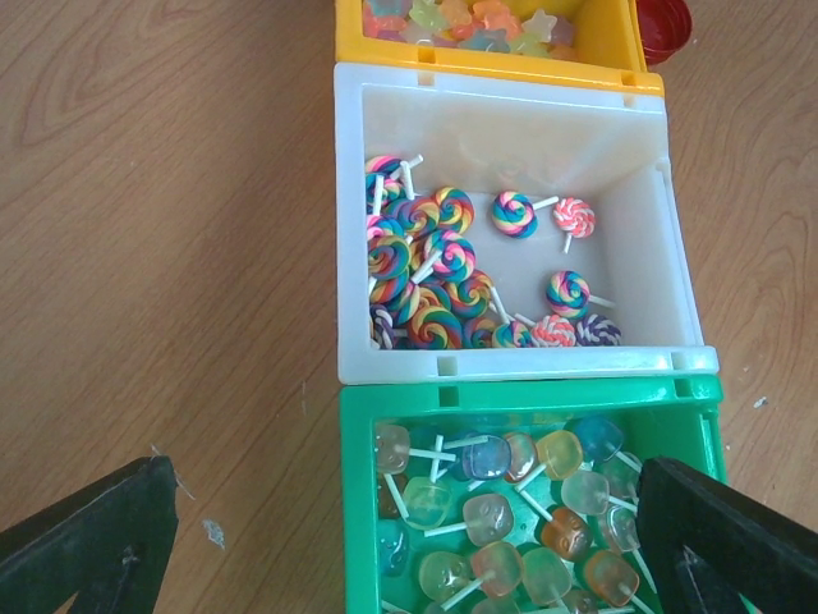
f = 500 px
What's nearer the fingertips, the red round lid at [666, 22] or the white bin at [490, 137]?
Answer: white bin
Test item: indicate whether the yellow bin at [601, 45] is located left or right of the gripper.
Answer: right
In gripper-forward terms, how far away is the yellow bin at [601, 45] from the tips in centimeters?
Answer: 24.9
Per the end effector's camera, does it need to go up or down to point at the yellow bin at [601, 45]?
Answer: up
